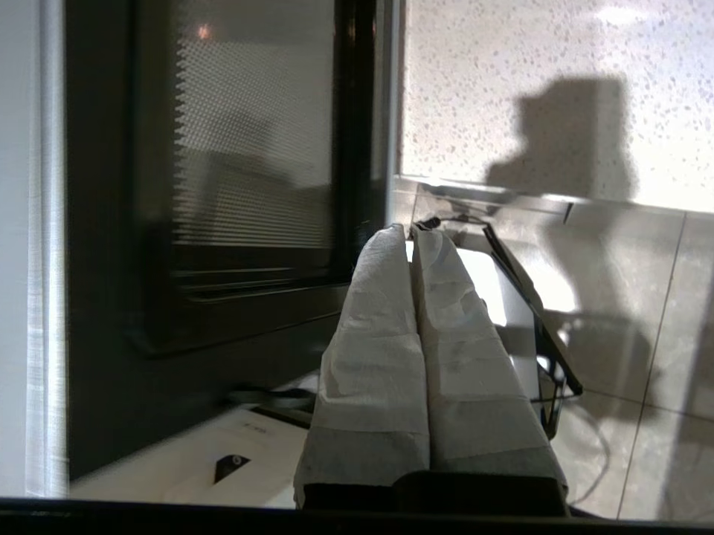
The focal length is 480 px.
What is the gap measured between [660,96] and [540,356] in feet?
2.338

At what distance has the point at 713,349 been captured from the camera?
994 millimetres

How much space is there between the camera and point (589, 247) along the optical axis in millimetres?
1070

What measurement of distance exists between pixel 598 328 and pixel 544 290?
14.2 cm

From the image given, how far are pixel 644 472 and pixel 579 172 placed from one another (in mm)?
1054

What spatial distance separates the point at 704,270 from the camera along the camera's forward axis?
98.3 cm

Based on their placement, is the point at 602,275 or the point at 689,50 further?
the point at 602,275

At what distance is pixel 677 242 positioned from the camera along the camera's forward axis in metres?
0.998

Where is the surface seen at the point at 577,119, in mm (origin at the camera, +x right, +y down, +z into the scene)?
(149, -100, 323)

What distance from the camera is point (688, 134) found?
0.301 meters

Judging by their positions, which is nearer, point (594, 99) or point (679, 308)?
point (594, 99)

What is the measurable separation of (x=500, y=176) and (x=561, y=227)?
2.717 ft

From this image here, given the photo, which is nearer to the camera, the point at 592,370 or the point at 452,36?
the point at 452,36

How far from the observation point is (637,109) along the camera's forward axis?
31.0cm

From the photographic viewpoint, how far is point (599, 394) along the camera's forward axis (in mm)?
1097

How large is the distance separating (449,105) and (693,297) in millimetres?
927

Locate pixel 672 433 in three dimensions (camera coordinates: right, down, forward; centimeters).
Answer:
(69.7, 36.8, 104.8)

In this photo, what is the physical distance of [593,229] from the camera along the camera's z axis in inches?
41.82

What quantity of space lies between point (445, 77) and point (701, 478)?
1146 mm

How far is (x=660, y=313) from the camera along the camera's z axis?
102.6cm

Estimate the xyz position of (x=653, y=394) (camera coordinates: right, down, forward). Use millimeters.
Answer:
(655, 282, 1052)
